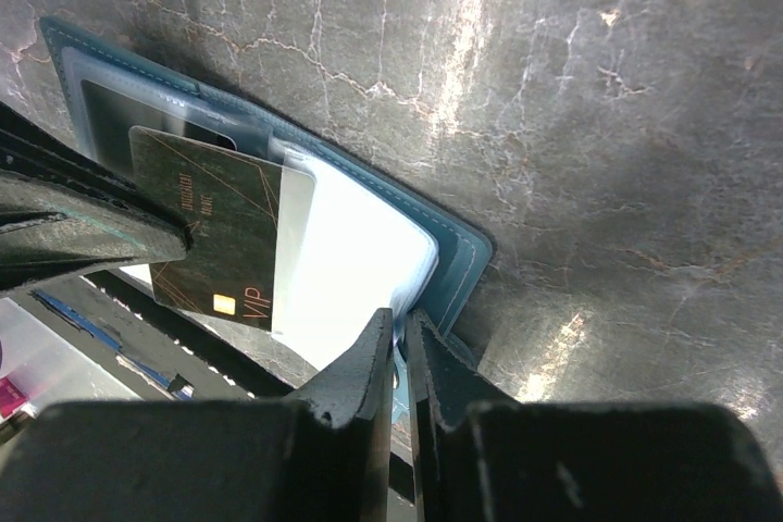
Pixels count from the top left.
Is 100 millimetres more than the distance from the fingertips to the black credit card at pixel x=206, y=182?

Yep

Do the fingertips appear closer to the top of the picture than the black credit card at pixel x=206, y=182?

Nope

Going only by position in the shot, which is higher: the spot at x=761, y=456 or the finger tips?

The finger tips

